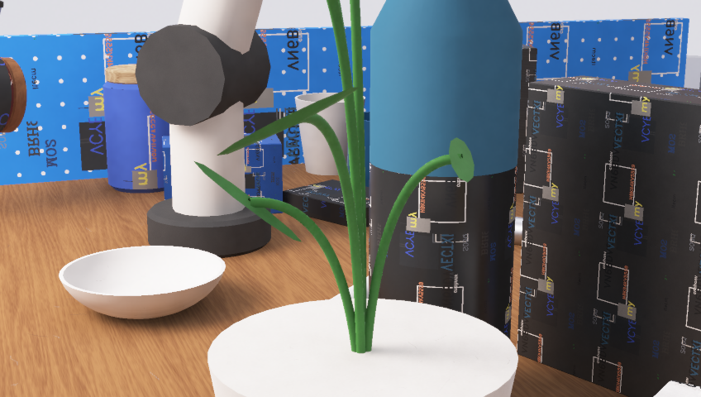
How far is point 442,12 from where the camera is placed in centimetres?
56.3

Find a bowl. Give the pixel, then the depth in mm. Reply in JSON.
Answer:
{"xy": [142, 279], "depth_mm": 865}

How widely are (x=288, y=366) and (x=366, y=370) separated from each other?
32mm

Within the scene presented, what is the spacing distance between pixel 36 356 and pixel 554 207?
0.372m

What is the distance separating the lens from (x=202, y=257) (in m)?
0.861

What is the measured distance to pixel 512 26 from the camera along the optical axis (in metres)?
0.578

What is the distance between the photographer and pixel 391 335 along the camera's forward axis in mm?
450

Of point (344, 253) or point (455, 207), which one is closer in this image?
point (455, 207)

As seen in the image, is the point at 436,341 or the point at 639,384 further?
the point at 639,384

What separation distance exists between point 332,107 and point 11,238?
42.2cm

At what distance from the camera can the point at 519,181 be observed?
119.7 centimetres

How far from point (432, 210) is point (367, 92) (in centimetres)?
88.1

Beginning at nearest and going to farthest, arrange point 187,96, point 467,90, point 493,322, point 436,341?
point 436,341 → point 467,90 → point 493,322 → point 187,96

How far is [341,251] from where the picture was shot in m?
0.976

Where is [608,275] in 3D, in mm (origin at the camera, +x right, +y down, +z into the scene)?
(164, 49, 660)

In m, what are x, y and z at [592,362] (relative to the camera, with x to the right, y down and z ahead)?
(0.159, 0.108, 0.681)

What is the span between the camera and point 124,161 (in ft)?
3.888

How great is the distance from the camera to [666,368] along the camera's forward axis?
2.091 ft
